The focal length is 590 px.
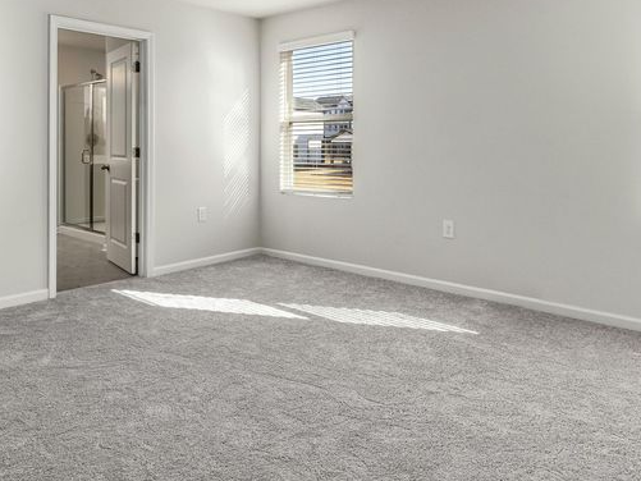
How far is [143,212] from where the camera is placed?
16.0ft

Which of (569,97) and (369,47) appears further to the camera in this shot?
(369,47)

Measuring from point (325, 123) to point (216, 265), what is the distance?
164cm

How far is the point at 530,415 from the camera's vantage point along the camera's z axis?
2.59m

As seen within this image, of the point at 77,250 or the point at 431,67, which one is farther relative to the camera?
the point at 77,250

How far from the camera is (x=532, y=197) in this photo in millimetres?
4088

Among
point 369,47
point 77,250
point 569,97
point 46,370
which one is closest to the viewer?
point 46,370

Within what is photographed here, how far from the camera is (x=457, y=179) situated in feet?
14.6

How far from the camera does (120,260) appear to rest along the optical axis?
5.26 metres

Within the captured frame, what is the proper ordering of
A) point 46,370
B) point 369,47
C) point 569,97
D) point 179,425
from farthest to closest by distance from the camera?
point 369,47, point 569,97, point 46,370, point 179,425

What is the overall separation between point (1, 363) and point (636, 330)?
11.8ft

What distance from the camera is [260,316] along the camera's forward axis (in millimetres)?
3893

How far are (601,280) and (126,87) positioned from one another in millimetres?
3941

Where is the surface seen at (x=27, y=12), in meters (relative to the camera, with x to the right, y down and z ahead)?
(-2.07, -1.61, 3.88)

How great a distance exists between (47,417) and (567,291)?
3.18 metres

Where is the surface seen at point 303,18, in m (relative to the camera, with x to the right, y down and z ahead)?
(-0.16, -2.07, 5.27)

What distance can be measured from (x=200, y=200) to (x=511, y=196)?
2664 mm

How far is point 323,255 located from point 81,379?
2.90 meters

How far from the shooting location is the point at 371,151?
495 cm

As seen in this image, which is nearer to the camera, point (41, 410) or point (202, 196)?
point (41, 410)

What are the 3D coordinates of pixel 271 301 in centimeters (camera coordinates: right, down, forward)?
(-36, 42, 427)

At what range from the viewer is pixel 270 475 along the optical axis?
6.81 ft

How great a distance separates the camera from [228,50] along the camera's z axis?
5343 millimetres
